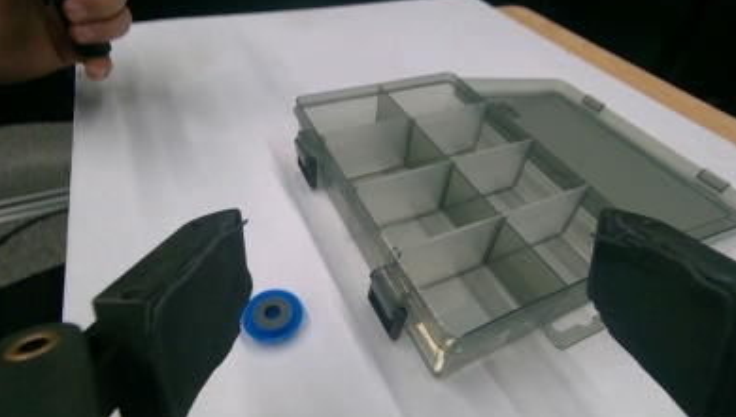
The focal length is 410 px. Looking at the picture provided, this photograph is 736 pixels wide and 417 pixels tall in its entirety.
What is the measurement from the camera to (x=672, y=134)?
0.36 meters

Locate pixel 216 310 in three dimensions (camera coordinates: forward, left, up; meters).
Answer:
(0.077, 0.028, -0.019)

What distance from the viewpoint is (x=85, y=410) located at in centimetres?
4.8

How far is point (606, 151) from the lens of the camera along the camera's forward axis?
0.32m

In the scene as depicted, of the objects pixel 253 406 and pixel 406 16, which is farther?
pixel 406 16

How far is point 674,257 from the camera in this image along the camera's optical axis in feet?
0.22

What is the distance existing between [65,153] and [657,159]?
5.119ft

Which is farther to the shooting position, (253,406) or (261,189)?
(261,189)

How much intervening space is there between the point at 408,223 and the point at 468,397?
0.11 metres

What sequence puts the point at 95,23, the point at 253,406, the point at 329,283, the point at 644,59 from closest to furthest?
the point at 253,406 → the point at 329,283 → the point at 95,23 → the point at 644,59

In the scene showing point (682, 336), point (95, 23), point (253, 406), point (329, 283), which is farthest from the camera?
point (95, 23)

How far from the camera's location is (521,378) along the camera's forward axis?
19.3 cm

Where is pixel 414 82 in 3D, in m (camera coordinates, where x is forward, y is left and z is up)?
(0.310, -0.035, 0.097)

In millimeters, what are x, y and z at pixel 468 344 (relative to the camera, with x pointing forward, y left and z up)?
(163, -40, -54)

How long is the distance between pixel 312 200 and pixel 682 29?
1471 mm

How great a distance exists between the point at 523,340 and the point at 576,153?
0.585ft

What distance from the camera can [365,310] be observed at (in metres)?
0.21

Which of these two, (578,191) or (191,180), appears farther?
(191,180)

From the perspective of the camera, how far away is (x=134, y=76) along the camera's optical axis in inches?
14.48

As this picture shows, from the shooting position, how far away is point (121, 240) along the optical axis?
0.24 m

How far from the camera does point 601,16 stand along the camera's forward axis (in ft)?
4.29

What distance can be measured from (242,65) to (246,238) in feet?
0.73

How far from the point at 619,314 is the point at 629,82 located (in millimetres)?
484
